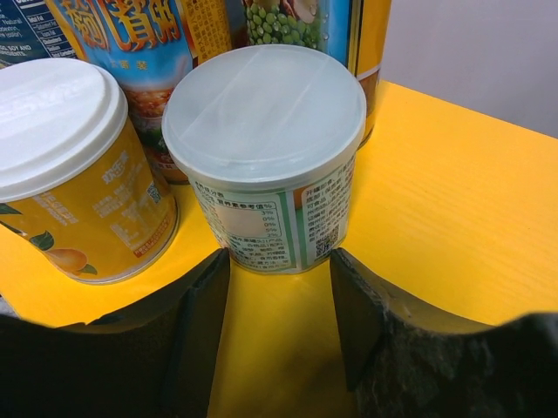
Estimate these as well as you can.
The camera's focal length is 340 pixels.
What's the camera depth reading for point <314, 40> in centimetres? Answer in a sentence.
It's about 13 cm away.
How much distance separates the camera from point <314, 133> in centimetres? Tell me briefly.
Around 10 cm.
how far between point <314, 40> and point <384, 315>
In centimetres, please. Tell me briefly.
Around 11 cm.
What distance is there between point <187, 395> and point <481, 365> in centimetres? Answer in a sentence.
It's about 7 cm.
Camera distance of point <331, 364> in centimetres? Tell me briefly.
Depth: 13 cm.
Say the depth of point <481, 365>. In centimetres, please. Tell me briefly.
4 cm.
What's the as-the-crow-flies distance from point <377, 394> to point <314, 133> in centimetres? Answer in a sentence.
My estimate is 7 cm.
